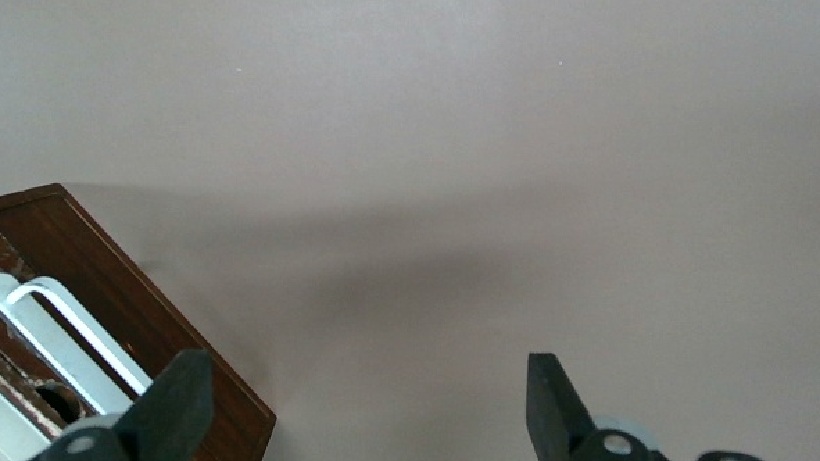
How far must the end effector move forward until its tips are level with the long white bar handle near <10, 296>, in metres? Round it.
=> That'd be 0.24 metres.
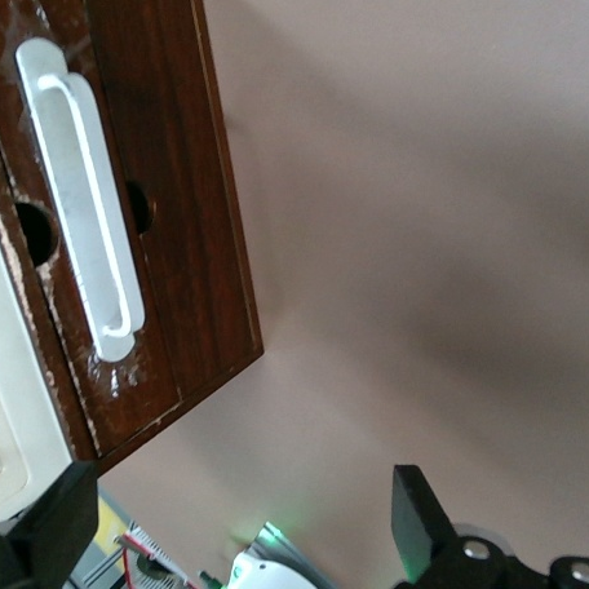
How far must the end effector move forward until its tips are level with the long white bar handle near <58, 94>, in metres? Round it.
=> That'd be 0.17 metres.
